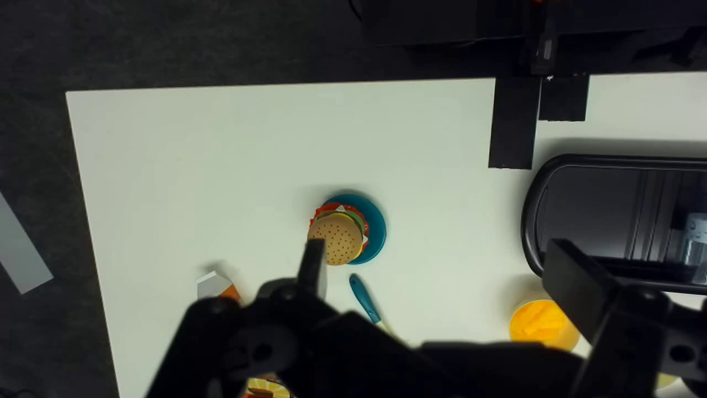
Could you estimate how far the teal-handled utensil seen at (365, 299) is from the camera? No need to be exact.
57 cm, roughly.

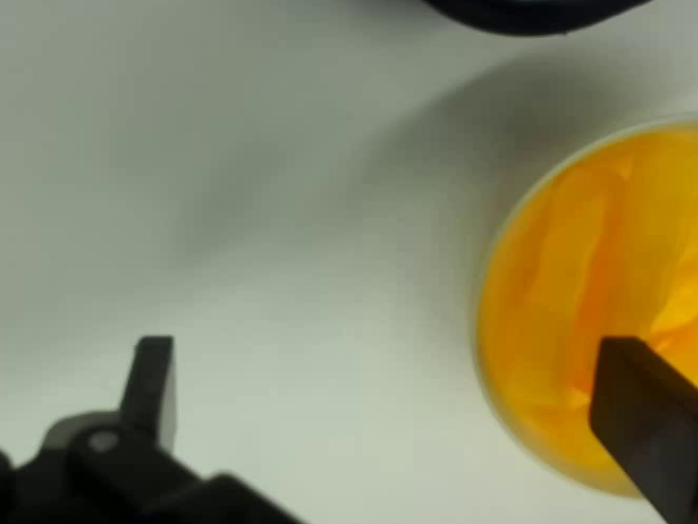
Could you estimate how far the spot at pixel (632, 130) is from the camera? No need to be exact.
19 cm, roughly.

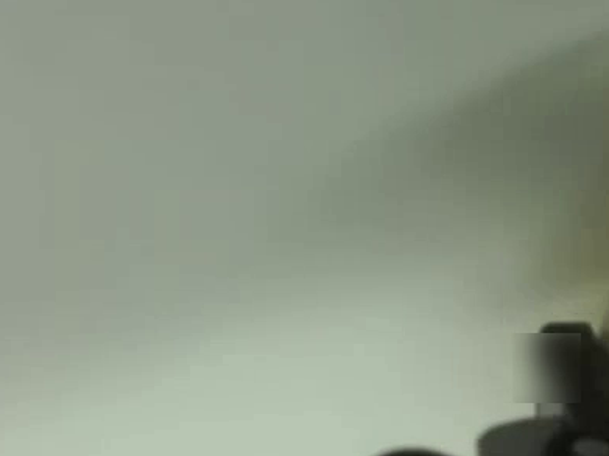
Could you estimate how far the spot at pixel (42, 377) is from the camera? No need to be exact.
22 cm, roughly.

